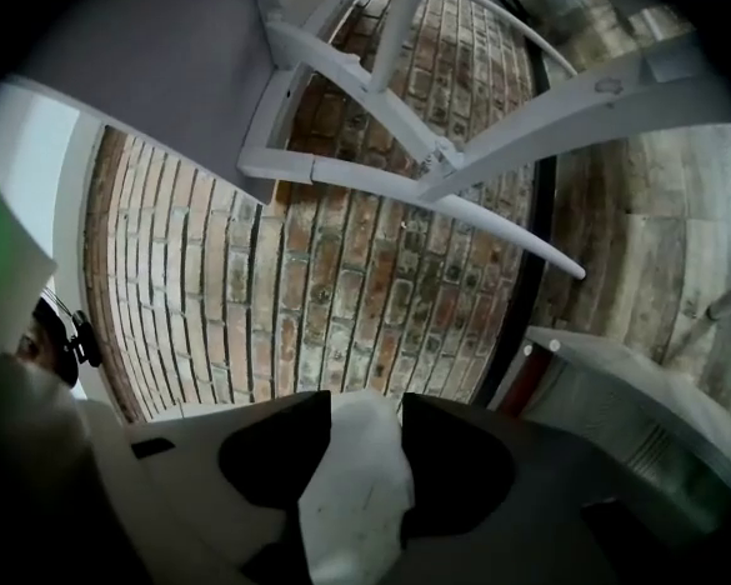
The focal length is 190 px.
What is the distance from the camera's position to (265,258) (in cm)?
35.9

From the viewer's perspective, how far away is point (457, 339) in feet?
1.515

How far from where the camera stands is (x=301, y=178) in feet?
0.703

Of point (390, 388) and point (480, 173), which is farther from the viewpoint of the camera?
point (390, 388)

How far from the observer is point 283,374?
416mm

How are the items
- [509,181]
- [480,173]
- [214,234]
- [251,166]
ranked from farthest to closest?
[509,181]
[214,234]
[251,166]
[480,173]

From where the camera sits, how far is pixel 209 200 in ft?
1.036

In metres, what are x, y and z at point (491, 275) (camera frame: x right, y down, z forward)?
(0.323, -0.046, 0.436)

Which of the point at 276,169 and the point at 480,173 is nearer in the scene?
the point at 480,173

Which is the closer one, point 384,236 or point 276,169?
point 276,169

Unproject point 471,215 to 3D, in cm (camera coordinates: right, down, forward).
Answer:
(15.4, -11.4, 24.8)

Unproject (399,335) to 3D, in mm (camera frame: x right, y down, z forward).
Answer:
(79, 101, 434)

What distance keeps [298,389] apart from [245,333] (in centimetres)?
18.7

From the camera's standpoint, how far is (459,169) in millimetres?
134

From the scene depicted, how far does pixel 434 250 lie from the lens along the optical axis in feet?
1.314

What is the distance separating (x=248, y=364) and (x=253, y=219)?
32.9cm

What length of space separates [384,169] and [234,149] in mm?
275

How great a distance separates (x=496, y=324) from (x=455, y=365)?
168 mm

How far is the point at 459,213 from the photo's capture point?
0.807ft

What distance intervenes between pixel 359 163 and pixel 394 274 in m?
0.238

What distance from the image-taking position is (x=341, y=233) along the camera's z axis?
1.208ft

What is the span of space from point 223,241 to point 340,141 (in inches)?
12.25

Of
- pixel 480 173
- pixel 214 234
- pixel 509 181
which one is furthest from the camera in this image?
pixel 509 181
